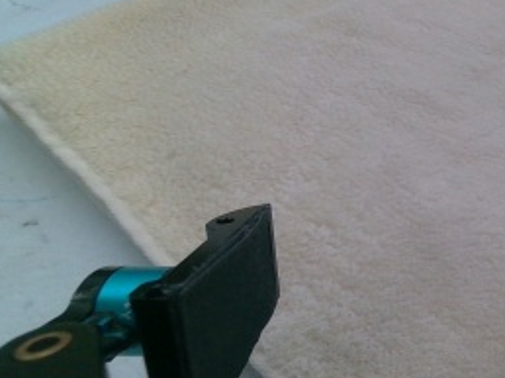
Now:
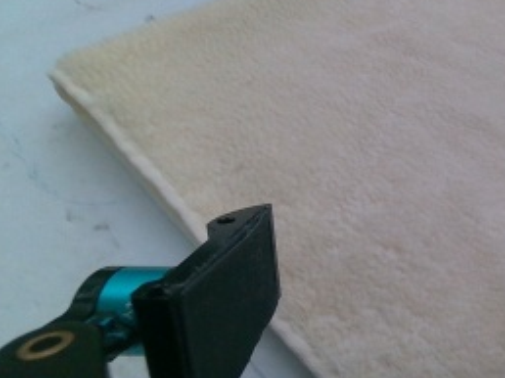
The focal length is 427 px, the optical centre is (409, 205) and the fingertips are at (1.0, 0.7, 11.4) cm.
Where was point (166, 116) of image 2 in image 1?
[94, 107]
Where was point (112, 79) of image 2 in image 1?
[35, 72]
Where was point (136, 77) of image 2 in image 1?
[61, 70]
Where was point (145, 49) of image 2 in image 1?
[72, 42]
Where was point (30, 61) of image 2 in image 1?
out of view
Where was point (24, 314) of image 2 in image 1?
out of view
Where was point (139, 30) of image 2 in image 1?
[67, 23]
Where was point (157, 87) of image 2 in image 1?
[84, 79]
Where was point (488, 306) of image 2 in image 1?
[423, 276]
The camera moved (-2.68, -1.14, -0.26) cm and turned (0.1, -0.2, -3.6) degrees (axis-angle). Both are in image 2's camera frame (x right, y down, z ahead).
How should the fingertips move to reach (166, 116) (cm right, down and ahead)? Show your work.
Same point in image 1: (94, 107)
Lens distortion: small
With the camera's turn undone = (94, 107) rotated by (-0.1, 0.2, 3.6) degrees = (103, 89)
Parallax in x = 103 - 166 = -63 px
Pixels from centre = 103 - 409 = -306 px
Depth = (focal length * move right - pixels from centre * move ahead) / parallax = (427 * (-2.68) - (-306) * (-0.26)) / (-63) = (-1144.36 - 79.56) / (-63) = -1223.92 / (-63) = 19.4 cm
Right of the camera ~ -11.2 cm
Down from the camera ~ -4.1 cm
Offset = (right, down, depth) - fingertips = (-11.2, -4.1, 19.4) - (1.0, 0.7, 11.4) = (-12.2, -4.8, 8.0) cm
If I closed now, would that point be between the fingertips? no
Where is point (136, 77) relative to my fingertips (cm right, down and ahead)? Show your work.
Same point in image 1: (61, 70)
Lens distortion: small
With the camera's turn undone = (61, 70) rotated by (-0.1, 0.2, 3.6) degrees = (73, 50)
Parallax in x = 73 - 136 = -63 px
Pixels from centre = 73 - 409 = -336 px
Depth = (focal length * move right - pixels from centre * move ahead) / parallax = (427 * (-2.68) - (-336) * (-0.26)) / (-63) = (-1144.36 - 87.36) / (-63) = -1231.72 / (-63) = 19.6 cm
Right of the camera = (x - centre x) * depth / focal length = (136 - 409) * 19.6 / 427 = -12.5 cm
Down from the camera = (y - centre y) * depth / focal length = (77 - 205) * 19.6 / 427 = -5.9 cm
Offset = (right, down, depth) - fingertips = (-12.5, -5.9, 19.6) - (1.0, 0.7, 11.4) = (-13.5, -6.6, 8.2) cm
If I closed now, would that point be between the fingertips? no
